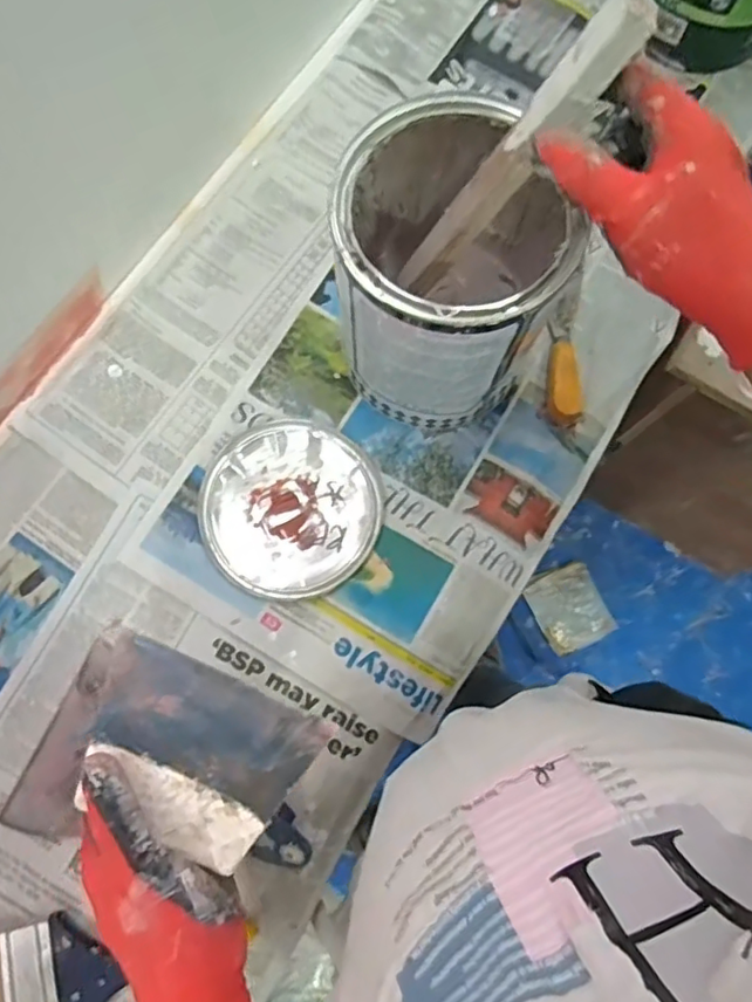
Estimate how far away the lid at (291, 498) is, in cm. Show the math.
Edges: (197, 506), (384, 506)
Actual span ~ 16.1 cm
Span in pixels = 384 - 197 = 187 px
Focal length ~ 680 px
Depth = focal length * actual span / span in pixels = 680 * 16.1 / 187 = 58.5 cm
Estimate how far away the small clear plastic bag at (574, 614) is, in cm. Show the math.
Edges: (548, 570), (588, 646)
Actual span ~ 18.4 cm
Span in pixels = sqrt((588 - 548)**2 + (646 - 570)**2) = 86 px
Depth = focal length * actual span / span in pixels = 680 * 18.4 / 86 = 145.5 cm
